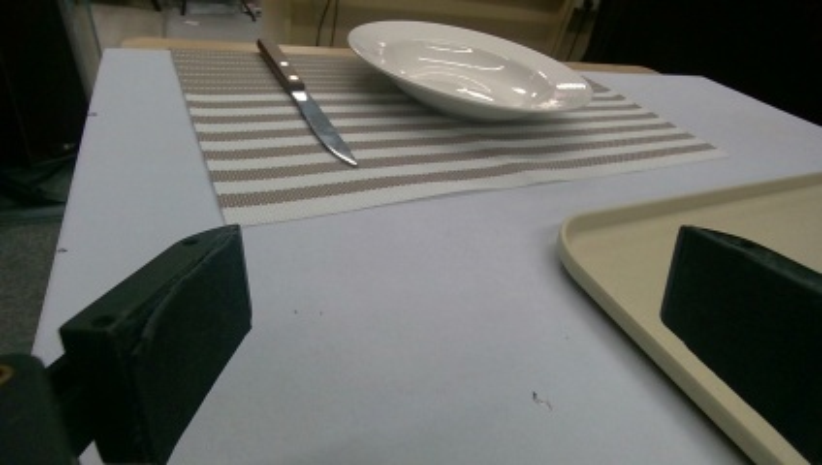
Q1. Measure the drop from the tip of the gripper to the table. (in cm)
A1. 6.4 centimetres

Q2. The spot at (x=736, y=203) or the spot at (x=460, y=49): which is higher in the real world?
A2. The spot at (x=460, y=49)

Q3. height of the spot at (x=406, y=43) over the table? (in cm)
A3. 2.5 centimetres

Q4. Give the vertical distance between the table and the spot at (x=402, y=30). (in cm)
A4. 3.2 centimetres

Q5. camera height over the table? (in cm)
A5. 13.1 centimetres

